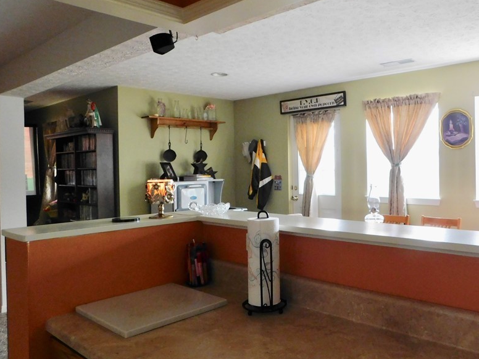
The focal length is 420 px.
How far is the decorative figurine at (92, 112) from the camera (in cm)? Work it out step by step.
Edge pixels: (89, 100), (96, 127)
Real size ≈ 35.7 cm
Size in the image = √((96 − 89)² + (127 − 100)²) = 28 px
Depth = focal length × real size ÷ size in the image = 420 × 35.7 ÷ 28 = 535.5 cm
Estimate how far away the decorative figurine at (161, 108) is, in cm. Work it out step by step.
Edge pixels: (161, 98), (161, 116)
Real size ≈ 24.0 cm
Size in the image = 116 − 98 = 18 px
Depth = focal length × real size ÷ size in the image = 420 × 24.0 ÷ 18 = 560.0 cm
